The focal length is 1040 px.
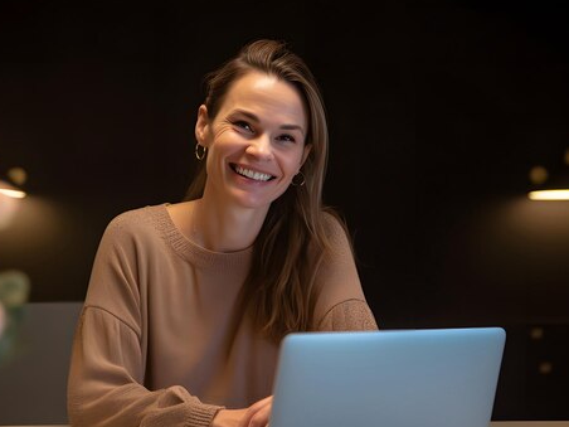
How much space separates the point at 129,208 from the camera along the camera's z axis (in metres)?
3.97

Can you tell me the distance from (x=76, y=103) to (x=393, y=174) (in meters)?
1.24

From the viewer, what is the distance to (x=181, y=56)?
3987mm

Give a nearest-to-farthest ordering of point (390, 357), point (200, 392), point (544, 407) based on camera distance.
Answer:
point (390, 357), point (200, 392), point (544, 407)

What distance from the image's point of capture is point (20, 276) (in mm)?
652

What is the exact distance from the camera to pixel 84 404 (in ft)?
5.44

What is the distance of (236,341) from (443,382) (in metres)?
0.95

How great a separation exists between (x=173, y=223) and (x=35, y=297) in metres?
2.11

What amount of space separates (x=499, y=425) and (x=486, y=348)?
0.62 metres

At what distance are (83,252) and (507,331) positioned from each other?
5.37 ft

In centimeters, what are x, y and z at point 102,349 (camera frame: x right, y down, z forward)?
(-31, 23, 177)

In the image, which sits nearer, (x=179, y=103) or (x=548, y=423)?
(x=548, y=423)

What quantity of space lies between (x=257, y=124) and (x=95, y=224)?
81.5 inches

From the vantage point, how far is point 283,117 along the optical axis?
201 centimetres

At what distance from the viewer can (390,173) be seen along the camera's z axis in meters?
3.93

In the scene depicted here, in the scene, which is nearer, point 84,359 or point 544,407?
point 84,359

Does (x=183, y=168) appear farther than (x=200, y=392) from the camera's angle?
Yes

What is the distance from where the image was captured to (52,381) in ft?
6.73

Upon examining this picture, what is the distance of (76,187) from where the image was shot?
157 inches

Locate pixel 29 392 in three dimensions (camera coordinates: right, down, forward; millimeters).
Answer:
(-505, 354, 2051)

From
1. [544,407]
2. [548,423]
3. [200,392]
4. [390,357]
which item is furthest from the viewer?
[544,407]

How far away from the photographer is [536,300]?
3985 mm

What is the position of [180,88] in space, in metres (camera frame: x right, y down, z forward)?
(-0.40, -0.48, 3.98)
